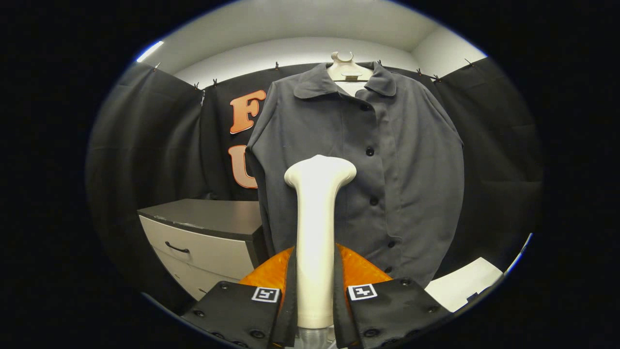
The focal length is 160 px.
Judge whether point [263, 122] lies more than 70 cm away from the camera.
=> nope
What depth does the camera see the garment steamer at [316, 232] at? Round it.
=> ~12 cm
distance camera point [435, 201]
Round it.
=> ~24 cm
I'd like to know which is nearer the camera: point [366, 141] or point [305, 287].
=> point [305, 287]
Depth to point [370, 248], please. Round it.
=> ~25 cm
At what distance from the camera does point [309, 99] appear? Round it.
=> ~28 cm
